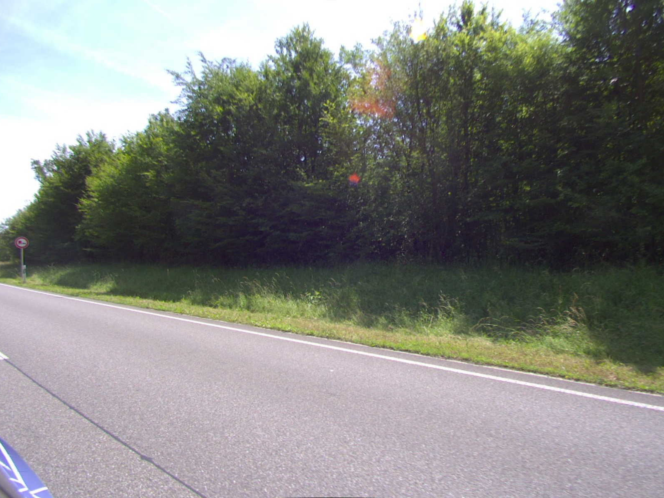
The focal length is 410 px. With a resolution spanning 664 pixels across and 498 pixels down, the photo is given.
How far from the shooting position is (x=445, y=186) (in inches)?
491

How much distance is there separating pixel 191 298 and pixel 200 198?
6.85 metres

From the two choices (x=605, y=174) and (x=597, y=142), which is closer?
(x=605, y=174)

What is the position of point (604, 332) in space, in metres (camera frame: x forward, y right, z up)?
(7.55, 4.98, -1.48)

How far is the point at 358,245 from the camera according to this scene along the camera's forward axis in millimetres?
16289

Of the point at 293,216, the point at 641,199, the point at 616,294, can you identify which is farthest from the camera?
the point at 293,216

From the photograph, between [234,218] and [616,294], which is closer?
[616,294]

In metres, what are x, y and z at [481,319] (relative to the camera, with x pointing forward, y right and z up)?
(9.00, 3.25, -1.49)

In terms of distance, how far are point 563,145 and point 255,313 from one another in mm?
9693

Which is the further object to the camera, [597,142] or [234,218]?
[234,218]

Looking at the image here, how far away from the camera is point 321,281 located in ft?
48.0

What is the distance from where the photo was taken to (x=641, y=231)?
378 inches

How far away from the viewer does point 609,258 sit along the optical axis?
10717 millimetres

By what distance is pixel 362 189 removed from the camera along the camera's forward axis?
49.1 feet

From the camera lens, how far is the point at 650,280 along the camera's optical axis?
8.79 meters

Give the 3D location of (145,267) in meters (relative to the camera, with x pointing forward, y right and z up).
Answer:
(25.48, -11.49, -1.11)

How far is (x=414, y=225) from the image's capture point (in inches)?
562

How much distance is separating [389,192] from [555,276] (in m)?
6.68

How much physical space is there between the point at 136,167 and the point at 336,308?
1995 cm

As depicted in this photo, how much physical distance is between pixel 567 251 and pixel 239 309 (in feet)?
33.0

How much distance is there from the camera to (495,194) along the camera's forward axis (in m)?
12.4

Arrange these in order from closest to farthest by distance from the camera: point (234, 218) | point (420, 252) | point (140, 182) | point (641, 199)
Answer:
point (641, 199)
point (420, 252)
point (234, 218)
point (140, 182)

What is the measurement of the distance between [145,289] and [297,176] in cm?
926
